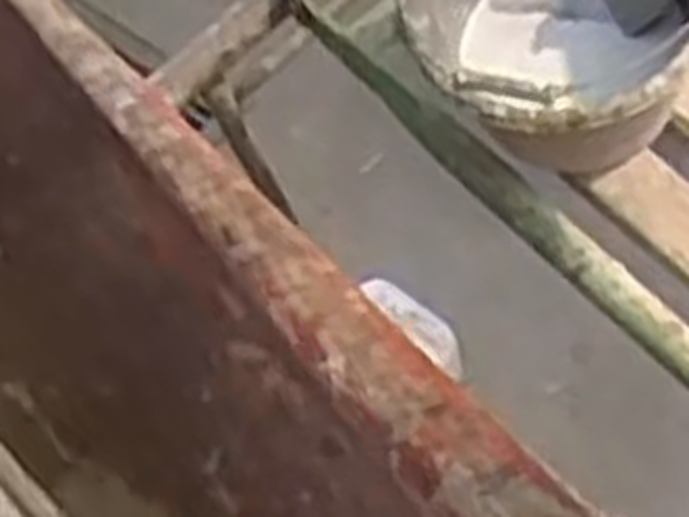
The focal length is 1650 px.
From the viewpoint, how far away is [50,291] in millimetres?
113

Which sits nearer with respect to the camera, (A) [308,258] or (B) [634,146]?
(A) [308,258]

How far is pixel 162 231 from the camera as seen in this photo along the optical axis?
0.384ft

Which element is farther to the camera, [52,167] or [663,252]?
[663,252]

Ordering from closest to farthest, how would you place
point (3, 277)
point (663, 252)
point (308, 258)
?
point (3, 277) < point (308, 258) < point (663, 252)

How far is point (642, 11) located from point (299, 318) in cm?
124.3

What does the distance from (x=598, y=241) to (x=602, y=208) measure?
4.2 centimetres

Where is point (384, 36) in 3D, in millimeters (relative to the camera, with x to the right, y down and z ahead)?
(40, -215, 1622)

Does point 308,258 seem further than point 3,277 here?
Yes

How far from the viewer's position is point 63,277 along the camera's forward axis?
0.11 meters

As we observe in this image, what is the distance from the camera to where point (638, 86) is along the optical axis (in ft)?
4.30

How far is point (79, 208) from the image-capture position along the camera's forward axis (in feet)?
0.37

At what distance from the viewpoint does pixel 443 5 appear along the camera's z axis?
1.50 m

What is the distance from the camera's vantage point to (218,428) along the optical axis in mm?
116

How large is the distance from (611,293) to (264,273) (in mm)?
1165

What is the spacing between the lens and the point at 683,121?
153.0 cm

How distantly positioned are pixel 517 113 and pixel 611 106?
0.247ft

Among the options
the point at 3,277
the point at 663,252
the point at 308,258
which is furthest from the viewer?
the point at 663,252

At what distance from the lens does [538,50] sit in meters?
1.54

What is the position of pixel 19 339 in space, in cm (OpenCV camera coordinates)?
(-2.1, 0.5, 11.4)

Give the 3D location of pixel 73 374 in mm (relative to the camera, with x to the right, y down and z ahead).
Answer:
(-18, 8, 114)
